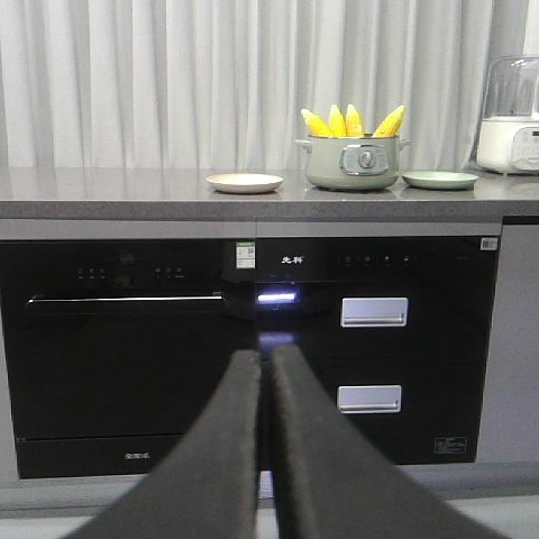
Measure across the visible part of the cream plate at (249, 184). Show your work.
Real size ≈ 17.8 cm
Opposite edges: (208, 184), (281, 184)
Size in pixels = 281 - 208 = 73 px
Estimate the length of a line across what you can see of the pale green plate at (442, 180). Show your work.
Real size ≈ 18.0 cm
Opposite edges: (403, 180), (476, 180)
Size in pixels = 476 - 403 = 73 px
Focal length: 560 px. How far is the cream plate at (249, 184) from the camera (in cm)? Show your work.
Distance = focal length · real size / size in pixels = 560 · 17.8 / 73 = 136.5 cm
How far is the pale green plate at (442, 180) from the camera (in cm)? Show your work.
Distance = focal length · real size / size in pixels = 560 · 18.0 / 73 = 138.1 cm
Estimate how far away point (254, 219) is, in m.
1.276
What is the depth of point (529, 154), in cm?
171.0
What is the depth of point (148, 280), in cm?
129.0
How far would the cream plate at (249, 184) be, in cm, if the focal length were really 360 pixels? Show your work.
Distance = focal length · real size / size in pixels = 360 · 17.8 / 73 = 87.8 cm
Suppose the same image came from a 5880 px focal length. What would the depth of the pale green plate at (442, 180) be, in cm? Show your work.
Distance = focal length · real size / size in pixels = 5880 · 18.0 / 73 = 1449.9 cm
